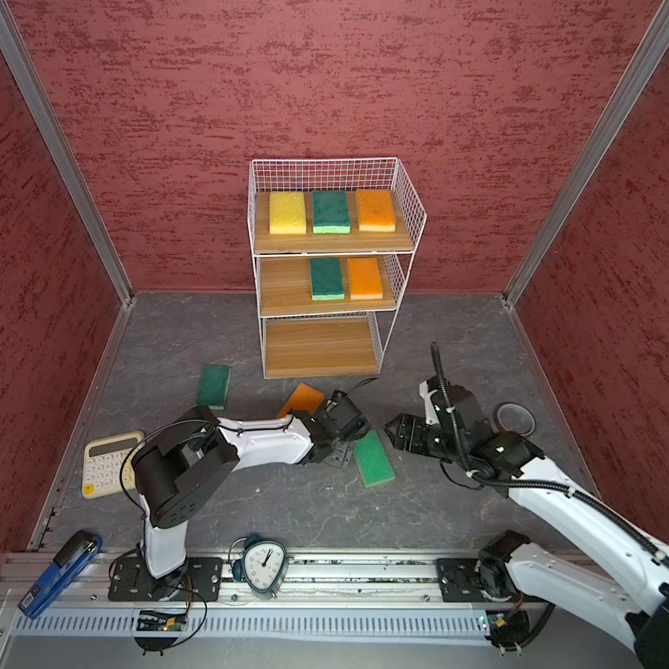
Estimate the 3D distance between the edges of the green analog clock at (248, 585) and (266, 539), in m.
0.080
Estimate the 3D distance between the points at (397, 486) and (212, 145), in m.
0.859
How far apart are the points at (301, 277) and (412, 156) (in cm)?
37.7
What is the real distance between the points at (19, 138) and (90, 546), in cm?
81.5
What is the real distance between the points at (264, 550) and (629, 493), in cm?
74.9
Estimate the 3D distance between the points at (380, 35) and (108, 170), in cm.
66.6
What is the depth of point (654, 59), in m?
0.761
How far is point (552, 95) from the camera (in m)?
0.829
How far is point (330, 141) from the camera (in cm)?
89.6
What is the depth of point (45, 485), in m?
0.904
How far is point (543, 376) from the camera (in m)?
1.113
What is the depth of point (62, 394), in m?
0.961
